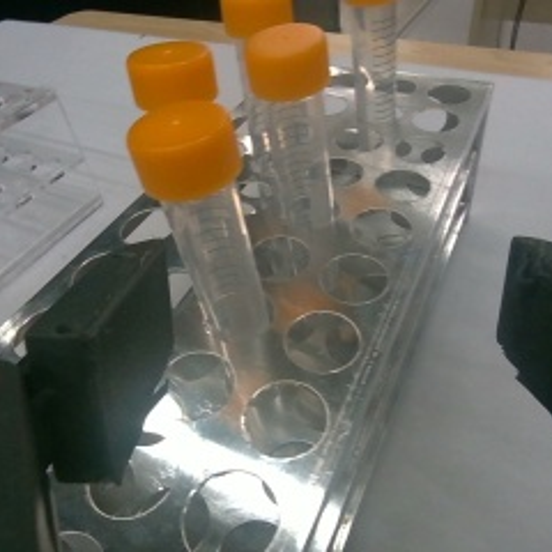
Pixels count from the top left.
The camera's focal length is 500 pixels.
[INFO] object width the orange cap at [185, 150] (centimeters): 1.9
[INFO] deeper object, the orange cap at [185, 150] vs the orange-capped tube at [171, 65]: orange-capped tube
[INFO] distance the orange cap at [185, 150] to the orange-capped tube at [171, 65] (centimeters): 3.5
